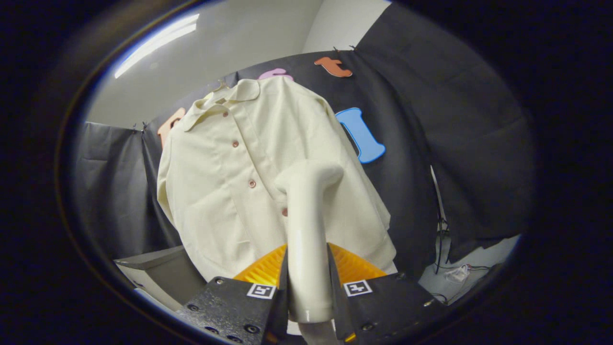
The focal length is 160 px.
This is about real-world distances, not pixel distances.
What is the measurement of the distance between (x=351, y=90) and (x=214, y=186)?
0.829m

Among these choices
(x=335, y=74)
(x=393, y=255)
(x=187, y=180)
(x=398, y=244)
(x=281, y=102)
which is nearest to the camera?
(x=393, y=255)

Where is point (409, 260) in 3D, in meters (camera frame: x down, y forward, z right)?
(0.511, 0.608, 0.542)

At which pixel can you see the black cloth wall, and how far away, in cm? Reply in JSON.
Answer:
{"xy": [431, 143], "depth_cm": 63.3}

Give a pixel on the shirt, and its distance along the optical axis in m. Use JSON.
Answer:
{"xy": [239, 177], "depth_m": 0.264}

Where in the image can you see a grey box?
(158, 275)

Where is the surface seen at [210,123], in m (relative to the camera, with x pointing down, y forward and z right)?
(-0.146, 0.290, -0.230)

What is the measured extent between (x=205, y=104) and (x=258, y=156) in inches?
10.78

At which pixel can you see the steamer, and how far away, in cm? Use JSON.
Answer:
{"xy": [306, 225], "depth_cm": 13.1}

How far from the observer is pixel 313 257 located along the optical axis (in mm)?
106

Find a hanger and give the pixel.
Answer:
(221, 86)

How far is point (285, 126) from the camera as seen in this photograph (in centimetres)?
29.6

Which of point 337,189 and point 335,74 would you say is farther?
point 335,74

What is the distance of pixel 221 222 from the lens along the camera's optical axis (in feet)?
0.794

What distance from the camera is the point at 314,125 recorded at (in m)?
0.296

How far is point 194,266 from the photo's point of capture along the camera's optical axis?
0.218 m

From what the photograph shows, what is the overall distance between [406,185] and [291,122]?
602 millimetres

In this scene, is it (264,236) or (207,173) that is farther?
(207,173)

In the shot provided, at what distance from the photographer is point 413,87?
23.13 inches

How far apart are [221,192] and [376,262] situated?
31.5 cm

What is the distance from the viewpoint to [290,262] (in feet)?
0.341

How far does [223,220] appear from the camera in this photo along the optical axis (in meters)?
0.243
